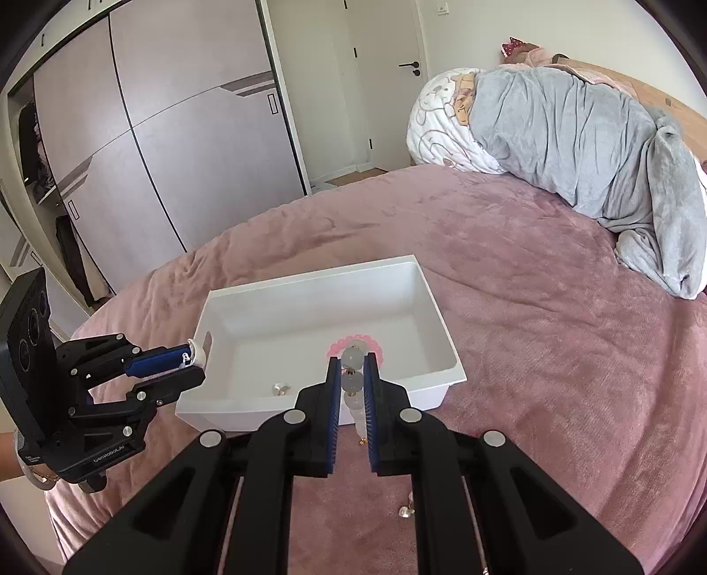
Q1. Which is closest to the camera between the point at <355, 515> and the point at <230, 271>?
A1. the point at <355, 515>

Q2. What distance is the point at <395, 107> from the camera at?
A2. 177.4cm

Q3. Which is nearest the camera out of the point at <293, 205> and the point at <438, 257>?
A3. the point at <438, 257>

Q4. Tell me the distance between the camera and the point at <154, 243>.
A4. 139.2cm

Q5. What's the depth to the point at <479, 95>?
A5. 59.7cm

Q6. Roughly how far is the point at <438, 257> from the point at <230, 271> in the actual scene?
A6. 41.0cm

